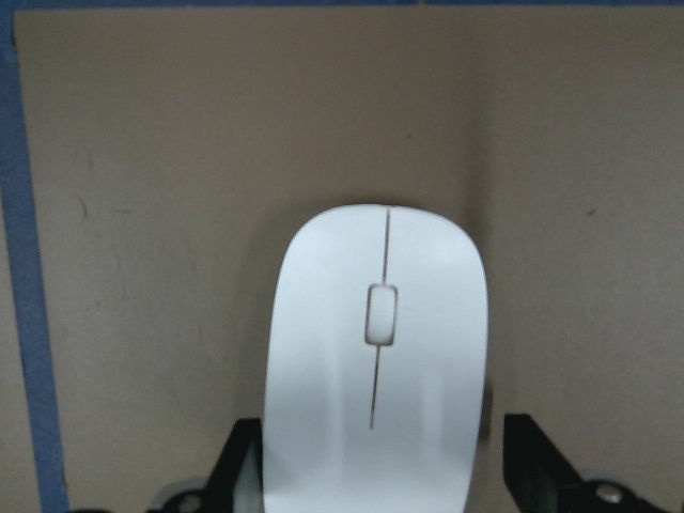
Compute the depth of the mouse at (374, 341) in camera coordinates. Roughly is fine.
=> The camera is 13 cm from the mouse at (374, 341).
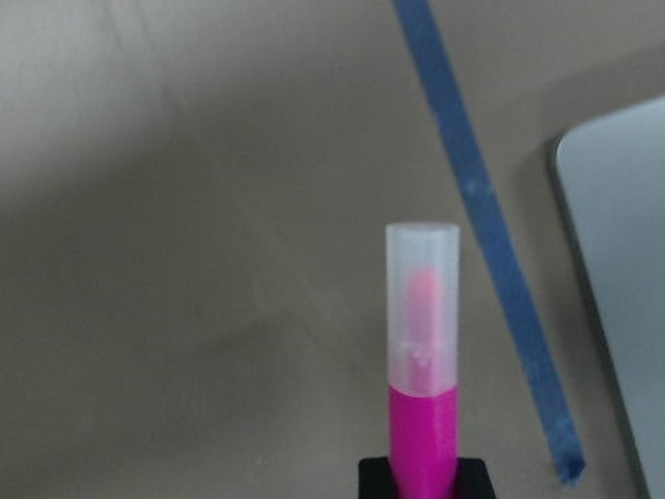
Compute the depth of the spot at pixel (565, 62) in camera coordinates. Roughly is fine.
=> The camera is 19 cm from the spot at pixel (565, 62).
